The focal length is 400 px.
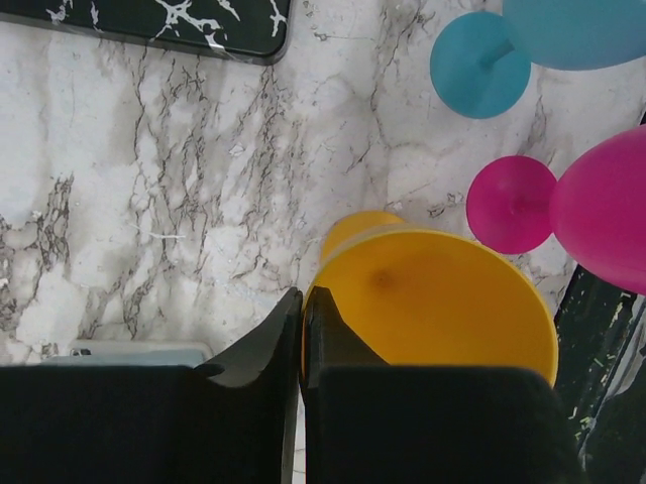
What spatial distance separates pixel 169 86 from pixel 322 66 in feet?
0.354

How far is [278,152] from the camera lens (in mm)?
283

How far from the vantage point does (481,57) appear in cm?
27.9

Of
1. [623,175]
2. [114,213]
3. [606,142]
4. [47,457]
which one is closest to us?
[47,457]

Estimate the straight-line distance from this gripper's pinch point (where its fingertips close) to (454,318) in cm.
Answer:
6.0

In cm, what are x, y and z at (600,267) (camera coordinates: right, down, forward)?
(12.4, 0.9, 17.8)

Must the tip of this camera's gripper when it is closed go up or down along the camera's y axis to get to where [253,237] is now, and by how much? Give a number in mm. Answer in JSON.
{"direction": "up", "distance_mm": 26}

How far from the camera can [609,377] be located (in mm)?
320

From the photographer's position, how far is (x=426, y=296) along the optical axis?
0.541 feet

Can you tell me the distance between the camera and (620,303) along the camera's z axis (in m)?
0.314

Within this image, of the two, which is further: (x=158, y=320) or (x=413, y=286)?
(x=158, y=320)

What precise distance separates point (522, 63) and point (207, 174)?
242mm

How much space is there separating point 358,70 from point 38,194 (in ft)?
0.793

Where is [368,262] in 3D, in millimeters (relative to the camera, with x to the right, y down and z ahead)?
(17, 6, 161)

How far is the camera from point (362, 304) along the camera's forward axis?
6.78 inches

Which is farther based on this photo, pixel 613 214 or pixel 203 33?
pixel 203 33

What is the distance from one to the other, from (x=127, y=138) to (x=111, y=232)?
0.067 meters

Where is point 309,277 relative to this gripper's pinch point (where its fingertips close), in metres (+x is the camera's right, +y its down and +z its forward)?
(-0.006, 0.004, 0.146)

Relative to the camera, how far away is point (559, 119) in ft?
0.965

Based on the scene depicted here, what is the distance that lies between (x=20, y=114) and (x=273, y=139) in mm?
172

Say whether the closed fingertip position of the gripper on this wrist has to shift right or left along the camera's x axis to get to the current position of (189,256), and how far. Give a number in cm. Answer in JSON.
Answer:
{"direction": "left", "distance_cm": 9.2}

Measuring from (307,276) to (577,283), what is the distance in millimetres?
214

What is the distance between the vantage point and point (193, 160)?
10.99 inches

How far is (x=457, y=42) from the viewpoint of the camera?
280 mm

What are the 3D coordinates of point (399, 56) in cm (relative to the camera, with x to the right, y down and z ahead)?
(5.2, -13.6, 28.1)

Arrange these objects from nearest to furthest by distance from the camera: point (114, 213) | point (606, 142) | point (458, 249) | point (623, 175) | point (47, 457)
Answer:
1. point (47, 457)
2. point (458, 249)
3. point (623, 175)
4. point (606, 142)
5. point (114, 213)
